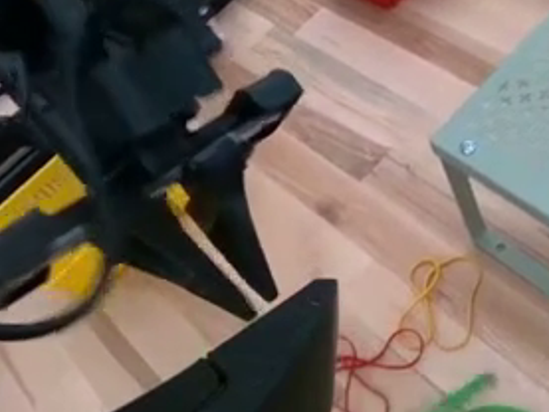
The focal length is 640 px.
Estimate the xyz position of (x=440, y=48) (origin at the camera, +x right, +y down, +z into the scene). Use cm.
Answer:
(15.4, -14.6, 57.7)

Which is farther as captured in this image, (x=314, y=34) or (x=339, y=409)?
(x=314, y=34)

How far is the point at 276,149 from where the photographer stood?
0.593m

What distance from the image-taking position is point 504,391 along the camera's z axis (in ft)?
1.346

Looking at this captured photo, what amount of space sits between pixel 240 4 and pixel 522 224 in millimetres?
408

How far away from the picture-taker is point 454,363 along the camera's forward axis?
1.421 feet

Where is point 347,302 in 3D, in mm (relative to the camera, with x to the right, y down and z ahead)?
(57, 73, 489)

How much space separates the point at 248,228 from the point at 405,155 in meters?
0.236

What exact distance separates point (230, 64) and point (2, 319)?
317 millimetres

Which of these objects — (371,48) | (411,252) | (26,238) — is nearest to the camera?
(26,238)

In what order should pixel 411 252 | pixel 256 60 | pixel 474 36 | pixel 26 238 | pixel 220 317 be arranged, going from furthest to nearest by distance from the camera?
pixel 256 60 > pixel 474 36 > pixel 220 317 > pixel 411 252 > pixel 26 238

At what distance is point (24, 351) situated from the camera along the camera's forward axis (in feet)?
1.928

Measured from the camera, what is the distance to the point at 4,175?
693mm

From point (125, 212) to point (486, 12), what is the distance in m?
0.420

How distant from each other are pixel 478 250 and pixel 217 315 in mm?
213

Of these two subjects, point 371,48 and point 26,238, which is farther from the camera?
point 371,48

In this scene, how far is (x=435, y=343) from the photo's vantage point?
44.6 centimetres

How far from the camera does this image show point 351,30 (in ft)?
2.074

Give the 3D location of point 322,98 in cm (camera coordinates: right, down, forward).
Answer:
(4.6, -10.1, 60.2)

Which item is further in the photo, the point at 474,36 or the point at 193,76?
the point at 474,36

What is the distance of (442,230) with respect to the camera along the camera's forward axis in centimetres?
48.6

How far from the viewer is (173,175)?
325 mm

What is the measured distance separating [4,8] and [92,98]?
4.8 centimetres
